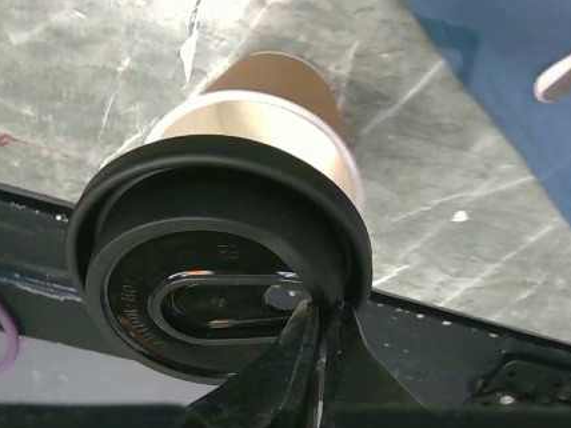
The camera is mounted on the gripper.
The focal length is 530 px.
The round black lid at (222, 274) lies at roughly 14.9 cm from the camera.
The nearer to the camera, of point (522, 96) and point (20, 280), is point (522, 96).
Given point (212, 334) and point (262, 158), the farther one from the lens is point (212, 334).
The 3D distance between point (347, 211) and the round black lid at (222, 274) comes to 3.9 cm.
